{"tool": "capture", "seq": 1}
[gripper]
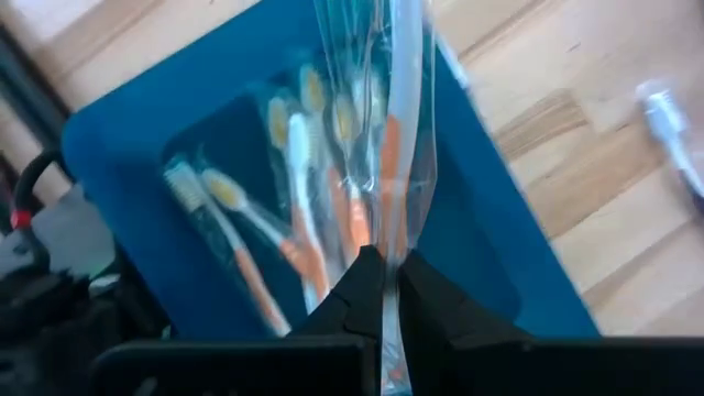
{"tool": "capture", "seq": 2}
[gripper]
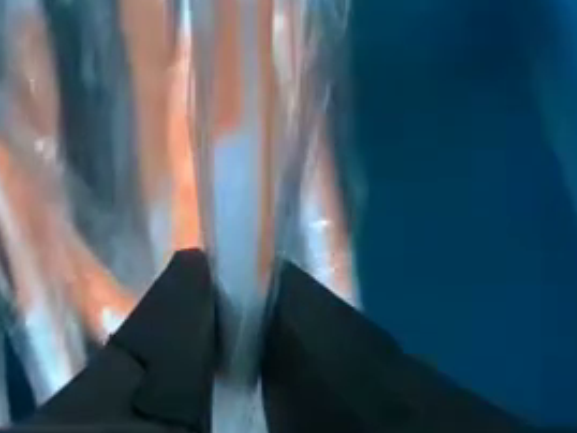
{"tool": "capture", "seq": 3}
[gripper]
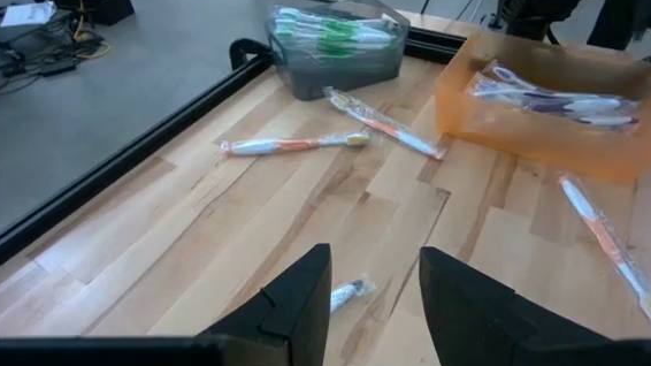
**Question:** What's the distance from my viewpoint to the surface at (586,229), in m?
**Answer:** 0.365m

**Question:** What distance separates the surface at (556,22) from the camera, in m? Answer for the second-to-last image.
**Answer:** 0.156m

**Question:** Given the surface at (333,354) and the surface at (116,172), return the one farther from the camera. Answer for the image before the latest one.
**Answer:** the surface at (116,172)

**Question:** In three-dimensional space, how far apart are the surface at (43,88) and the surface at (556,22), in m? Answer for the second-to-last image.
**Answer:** 0.109m

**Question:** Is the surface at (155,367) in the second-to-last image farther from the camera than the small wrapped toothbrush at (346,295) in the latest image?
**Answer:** no

